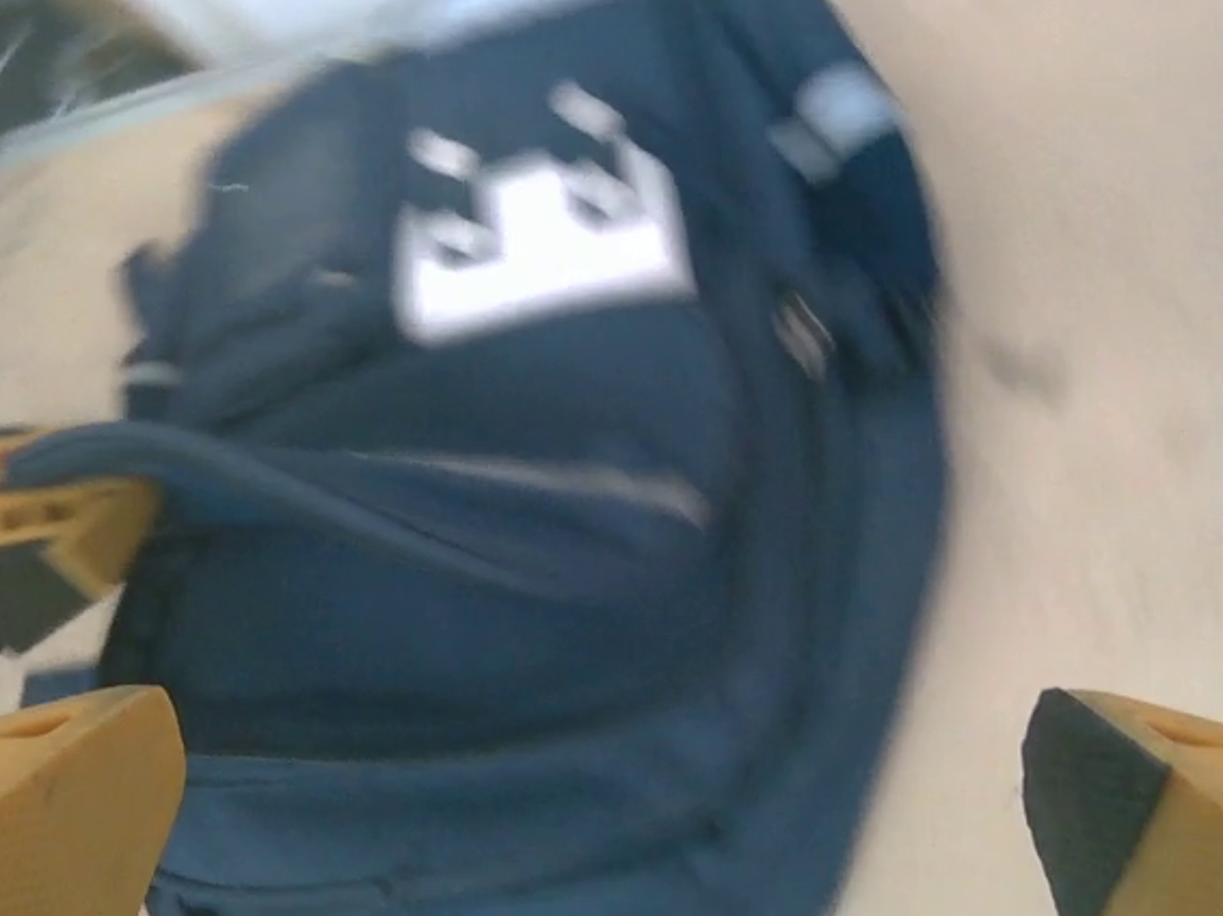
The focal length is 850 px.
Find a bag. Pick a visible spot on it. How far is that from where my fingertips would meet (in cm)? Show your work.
Where the fingertips would meet: at (604, 729), depth: about 9.4 cm
Bag: at (532, 422), depth: about 30.3 cm
Forward = object depth - fingertip depth = 30.3 - 9.4 = 20.9 cm
Right of the fingertips: about -2.4 cm
Down from the fingertips: about -3.4 cm
Distance = sqrt(forward^2 + right^2 + down^2) = sqrt(20.9^2 + (-2.4)^2 + (-3.4)^2) = 21.3 cm
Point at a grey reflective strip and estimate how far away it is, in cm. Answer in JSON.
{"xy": [845, 104], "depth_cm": 31.0}
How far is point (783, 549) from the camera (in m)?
0.274
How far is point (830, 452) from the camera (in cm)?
28.2
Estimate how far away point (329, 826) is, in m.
0.263
